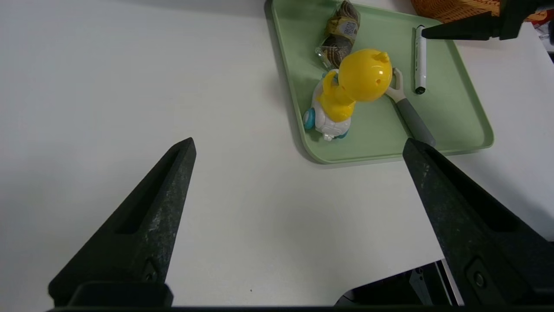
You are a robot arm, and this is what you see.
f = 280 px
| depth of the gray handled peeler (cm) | 41 |
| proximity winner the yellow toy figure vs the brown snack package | yellow toy figure |
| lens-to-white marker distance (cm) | 49 |
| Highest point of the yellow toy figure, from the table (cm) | 12 |
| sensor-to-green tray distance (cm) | 48 |
